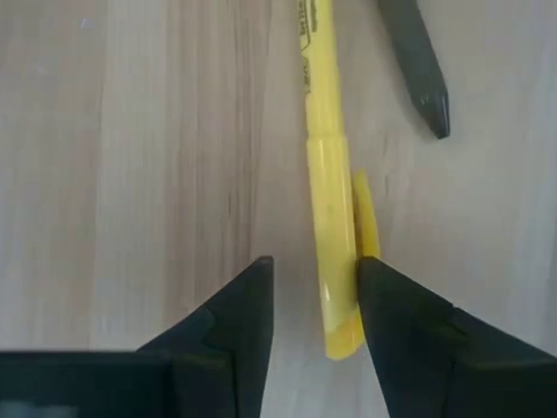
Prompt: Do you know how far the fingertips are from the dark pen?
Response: approx. 6.3 cm

